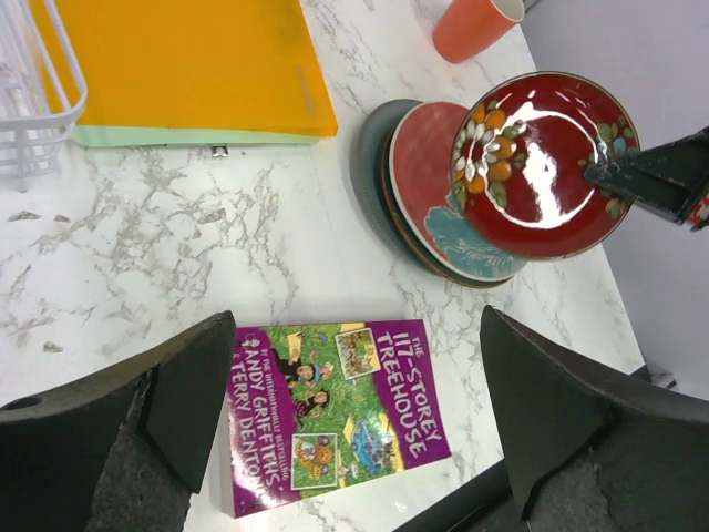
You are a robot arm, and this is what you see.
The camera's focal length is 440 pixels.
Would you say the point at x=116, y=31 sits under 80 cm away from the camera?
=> Yep
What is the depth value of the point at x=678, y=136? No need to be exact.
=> 67 cm
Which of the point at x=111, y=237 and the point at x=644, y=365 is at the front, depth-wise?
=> The point at x=111, y=237
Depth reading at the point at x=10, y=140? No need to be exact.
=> 29 cm
